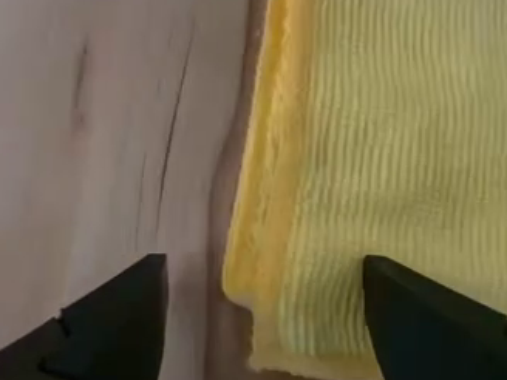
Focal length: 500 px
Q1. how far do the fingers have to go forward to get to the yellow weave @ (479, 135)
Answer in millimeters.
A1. 23 millimeters

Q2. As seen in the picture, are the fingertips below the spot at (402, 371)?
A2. no

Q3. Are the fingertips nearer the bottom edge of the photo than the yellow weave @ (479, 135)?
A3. yes

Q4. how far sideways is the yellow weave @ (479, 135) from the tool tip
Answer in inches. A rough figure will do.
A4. right by 2 inches

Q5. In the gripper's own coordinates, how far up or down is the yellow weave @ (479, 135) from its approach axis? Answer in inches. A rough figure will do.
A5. up by 1 inch

